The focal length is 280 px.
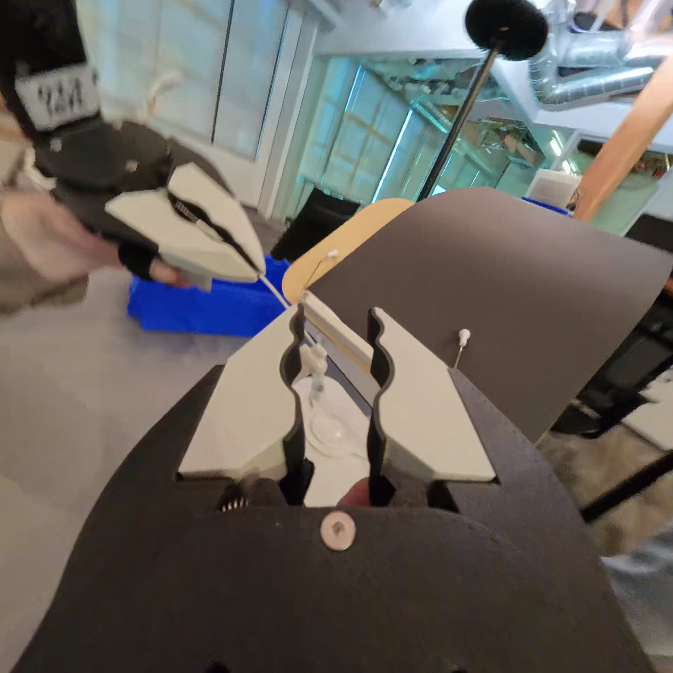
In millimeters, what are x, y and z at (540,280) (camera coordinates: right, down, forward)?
(230, -63, 319)

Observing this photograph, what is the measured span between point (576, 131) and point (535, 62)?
1.04 meters

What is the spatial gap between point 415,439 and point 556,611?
0.114 ft

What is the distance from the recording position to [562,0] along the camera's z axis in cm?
231.4

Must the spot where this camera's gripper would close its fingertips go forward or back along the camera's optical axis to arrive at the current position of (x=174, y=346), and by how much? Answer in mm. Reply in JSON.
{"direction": "forward", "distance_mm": 288}

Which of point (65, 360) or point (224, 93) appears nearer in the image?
point (65, 360)

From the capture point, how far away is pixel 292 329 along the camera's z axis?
11.3 centimetres

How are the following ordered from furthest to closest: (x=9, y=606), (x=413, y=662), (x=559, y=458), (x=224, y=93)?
(x=224, y=93) → (x=559, y=458) → (x=9, y=606) → (x=413, y=662)

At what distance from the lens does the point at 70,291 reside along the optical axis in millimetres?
267

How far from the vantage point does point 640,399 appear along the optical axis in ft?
4.07

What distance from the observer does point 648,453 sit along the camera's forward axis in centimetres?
286.9

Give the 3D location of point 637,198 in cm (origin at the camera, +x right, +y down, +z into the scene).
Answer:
(311.1, -143.1, 292.3)

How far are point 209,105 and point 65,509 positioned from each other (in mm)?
5509

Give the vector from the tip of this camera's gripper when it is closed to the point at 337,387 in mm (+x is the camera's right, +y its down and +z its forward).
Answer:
(1, 107, 355)

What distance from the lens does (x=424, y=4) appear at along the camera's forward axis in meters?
2.84

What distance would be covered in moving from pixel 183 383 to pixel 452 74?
504.6 centimetres

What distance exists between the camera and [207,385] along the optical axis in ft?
0.28

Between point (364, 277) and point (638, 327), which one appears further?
point (638, 327)

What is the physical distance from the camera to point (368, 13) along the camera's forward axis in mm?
3385

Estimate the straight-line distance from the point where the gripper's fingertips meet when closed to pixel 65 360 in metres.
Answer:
0.39

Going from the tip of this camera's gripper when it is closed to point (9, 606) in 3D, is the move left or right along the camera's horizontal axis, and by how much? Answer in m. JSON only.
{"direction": "left", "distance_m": 0.212}

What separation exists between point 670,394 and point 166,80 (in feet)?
16.48

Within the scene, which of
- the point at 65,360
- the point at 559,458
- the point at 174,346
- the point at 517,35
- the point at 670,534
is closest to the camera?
the point at 65,360

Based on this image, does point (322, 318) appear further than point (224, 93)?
No

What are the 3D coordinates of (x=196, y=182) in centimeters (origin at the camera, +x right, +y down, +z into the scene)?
(-9.2, -10.2, 18.7)

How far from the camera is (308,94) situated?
4.45 m

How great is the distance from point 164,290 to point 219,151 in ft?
17.21
